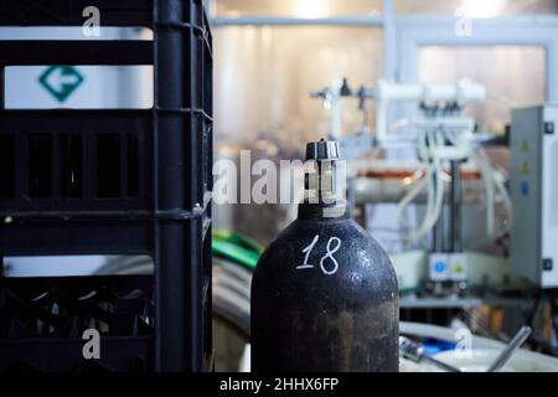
- From the camera, how far is the black gas cylinder?
1) 1171 millimetres 2) 1676 millimetres 3) 818 millimetres
- 1) 1171 millimetres
- Tell me the distance from the viewpoint to point <145, 202>.
1) 1168 millimetres 2) 532 millimetres 3) 243 millimetres
- 1) 1168 millimetres
- Estimate the real-world distance between the black gas cylinder at <325, 289> and point <144, 236>.
1) 94 millimetres 2) 202 millimetres
- 2) 202 millimetres
- I want to know how far point <41, 155> is from point <165, 313>.
1) 322 millimetres 2) 224 millimetres
- 2) 224 millimetres
- Range to point <41, 155>?
1) 1205 millimetres 2) 698 millimetres
- 1) 1205 millimetres
